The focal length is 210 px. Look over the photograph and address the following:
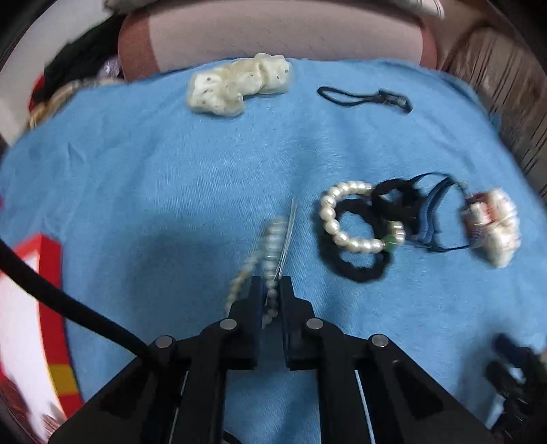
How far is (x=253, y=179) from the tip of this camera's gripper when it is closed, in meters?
0.079

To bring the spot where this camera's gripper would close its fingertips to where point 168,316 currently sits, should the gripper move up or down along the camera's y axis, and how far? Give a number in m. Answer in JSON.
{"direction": "down", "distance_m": 0.022}

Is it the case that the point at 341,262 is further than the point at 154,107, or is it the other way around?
the point at 154,107

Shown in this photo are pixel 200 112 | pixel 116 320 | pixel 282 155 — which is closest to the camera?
pixel 116 320

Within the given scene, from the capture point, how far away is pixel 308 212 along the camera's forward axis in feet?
0.481

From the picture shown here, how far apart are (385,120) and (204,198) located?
0.225 meters

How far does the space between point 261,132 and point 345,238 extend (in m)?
0.127

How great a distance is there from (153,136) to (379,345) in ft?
0.823

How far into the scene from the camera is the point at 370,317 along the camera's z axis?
11.7 cm

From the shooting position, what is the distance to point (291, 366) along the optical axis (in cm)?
6.5

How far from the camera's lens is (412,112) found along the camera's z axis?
0.719 ft

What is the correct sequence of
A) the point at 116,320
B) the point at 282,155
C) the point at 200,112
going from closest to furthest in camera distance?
the point at 116,320, the point at 282,155, the point at 200,112

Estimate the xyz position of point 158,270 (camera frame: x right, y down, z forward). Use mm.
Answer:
(-78, 29, 127)

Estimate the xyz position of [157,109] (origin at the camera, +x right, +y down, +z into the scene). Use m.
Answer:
(-0.146, -0.152, 0.206)

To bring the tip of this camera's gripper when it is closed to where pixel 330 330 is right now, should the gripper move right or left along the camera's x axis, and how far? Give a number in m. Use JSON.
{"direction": "right", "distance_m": 0.023}

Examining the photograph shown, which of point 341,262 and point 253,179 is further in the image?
point 253,179

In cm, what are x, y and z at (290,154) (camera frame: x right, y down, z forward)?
(1.6, -6.3, 17.1)

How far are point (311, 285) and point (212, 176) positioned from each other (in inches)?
4.38

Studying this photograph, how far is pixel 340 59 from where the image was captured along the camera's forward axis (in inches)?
12.77

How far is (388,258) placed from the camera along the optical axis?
5.11 inches

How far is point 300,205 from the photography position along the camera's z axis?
149mm

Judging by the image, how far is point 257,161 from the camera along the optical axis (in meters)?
0.168

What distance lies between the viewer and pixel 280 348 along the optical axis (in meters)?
0.111

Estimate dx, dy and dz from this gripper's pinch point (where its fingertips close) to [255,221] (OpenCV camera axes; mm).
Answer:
(-11, -40, 14)

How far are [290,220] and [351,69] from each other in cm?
33.9

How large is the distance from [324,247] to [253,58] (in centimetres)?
23.1

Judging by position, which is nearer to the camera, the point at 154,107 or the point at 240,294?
the point at 240,294
